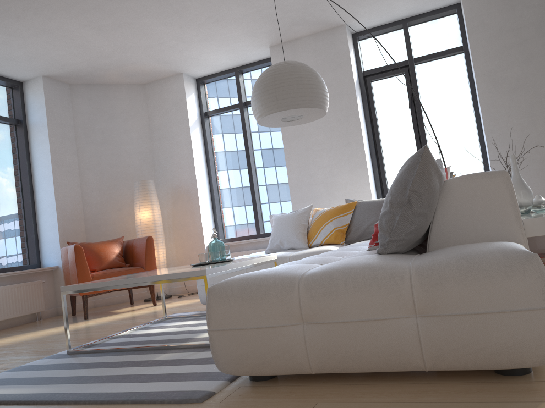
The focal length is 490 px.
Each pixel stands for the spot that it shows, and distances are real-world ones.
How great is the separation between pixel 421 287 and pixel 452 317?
0.13 metres

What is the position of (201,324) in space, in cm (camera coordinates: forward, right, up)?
(359, -52, -89)

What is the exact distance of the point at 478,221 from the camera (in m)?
2.07

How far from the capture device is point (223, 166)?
6972 millimetres

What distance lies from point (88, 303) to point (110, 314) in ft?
3.91

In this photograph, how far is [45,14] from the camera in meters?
4.67

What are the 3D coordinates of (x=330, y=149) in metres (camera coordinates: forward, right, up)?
(5.91, 0.70, 0.66)

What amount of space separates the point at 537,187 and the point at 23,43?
5.63 m

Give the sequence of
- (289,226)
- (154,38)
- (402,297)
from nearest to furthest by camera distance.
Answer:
(402,297) → (289,226) → (154,38)

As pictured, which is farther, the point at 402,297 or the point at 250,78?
the point at 250,78

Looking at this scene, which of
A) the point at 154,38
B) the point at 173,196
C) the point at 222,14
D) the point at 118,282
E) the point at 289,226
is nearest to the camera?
the point at 118,282

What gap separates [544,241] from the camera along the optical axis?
2537 mm

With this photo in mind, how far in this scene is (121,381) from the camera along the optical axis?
2.23m

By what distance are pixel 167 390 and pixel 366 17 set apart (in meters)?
5.02

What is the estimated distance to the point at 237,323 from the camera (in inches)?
75.1

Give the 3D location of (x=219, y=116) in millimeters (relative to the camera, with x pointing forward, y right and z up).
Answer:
(7005, -755, 1253)

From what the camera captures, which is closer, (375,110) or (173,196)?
(375,110)

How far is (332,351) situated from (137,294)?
17.2ft

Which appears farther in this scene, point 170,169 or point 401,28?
point 170,169

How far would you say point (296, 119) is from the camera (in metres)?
4.04

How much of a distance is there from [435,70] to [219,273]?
429 centimetres

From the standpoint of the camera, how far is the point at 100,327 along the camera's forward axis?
4.32 meters

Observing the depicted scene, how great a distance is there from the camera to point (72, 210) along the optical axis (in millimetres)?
6259
